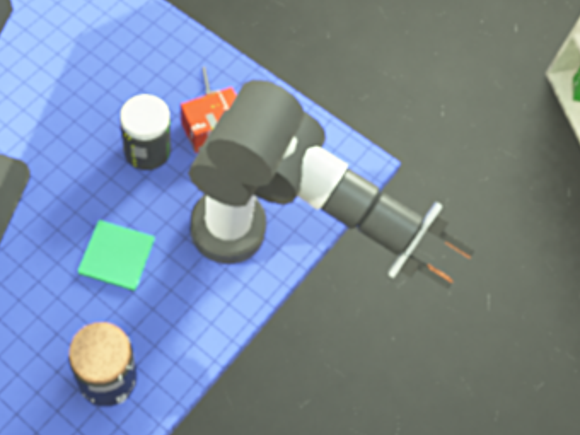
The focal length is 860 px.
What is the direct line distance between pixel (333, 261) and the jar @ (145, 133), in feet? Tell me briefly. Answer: About 3.7 feet apart.
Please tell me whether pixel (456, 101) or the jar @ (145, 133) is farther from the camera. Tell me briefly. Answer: Pixel (456, 101) sits farther back.
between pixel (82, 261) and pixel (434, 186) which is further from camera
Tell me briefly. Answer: The more distant is pixel (434, 186).
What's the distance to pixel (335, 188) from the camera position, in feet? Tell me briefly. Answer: Approximately 3.1 feet.
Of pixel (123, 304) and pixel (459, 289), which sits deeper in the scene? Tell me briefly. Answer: Pixel (459, 289) is further.
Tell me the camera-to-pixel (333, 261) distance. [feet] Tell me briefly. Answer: About 7.1 feet.
